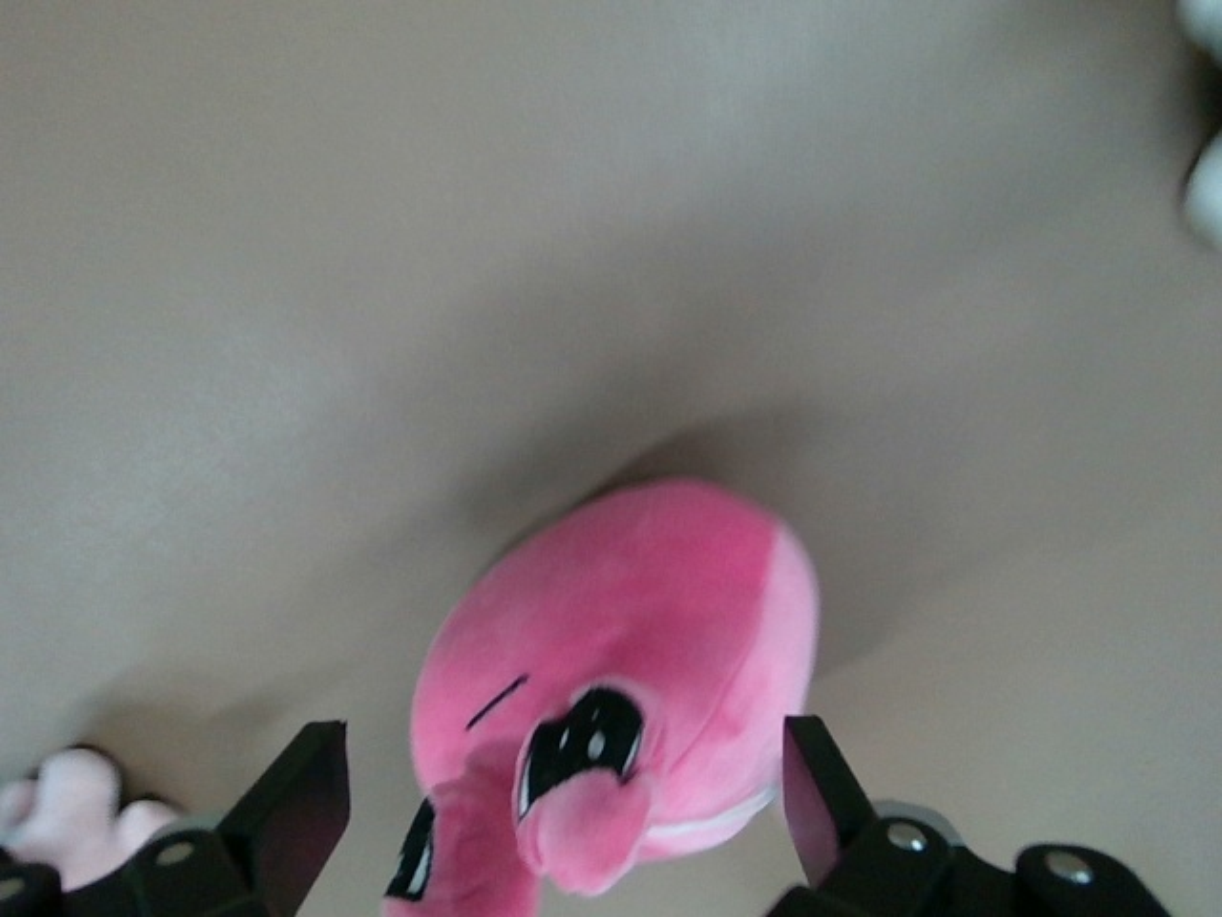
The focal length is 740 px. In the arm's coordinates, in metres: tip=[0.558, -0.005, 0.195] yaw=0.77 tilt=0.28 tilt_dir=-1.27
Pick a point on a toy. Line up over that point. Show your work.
Toy: at (642, 652)
Spot straight below the gripper: (643, 434)
Offset right in the picture ~ 0.011 m
Offset up in the picture ~ -0.027 m
Picture right, in the arm's axes = (cos(yaw), sin(yaw)) = (cos(0.77), sin(0.77)) = (0.718, 0.696)
Picture up, in the arm's axes = (-sin(yaw), cos(yaw)) = (-0.696, 0.718)
Move = offset right * picture right + offset up * picture up = 0.011 * (0.718, 0.696) + (-0.027) * (-0.696, 0.718) = (0.027, -0.012) m
Target = tip + move = (0.558, -0.005) + (0.027, -0.012) = (0.585, -0.017) m
Distance to move = sqrt(0.027**2 + (-0.012)**2) = 0.030 m
Already lined up (within 0.02 m)? 0.030 >= 0.02, so no
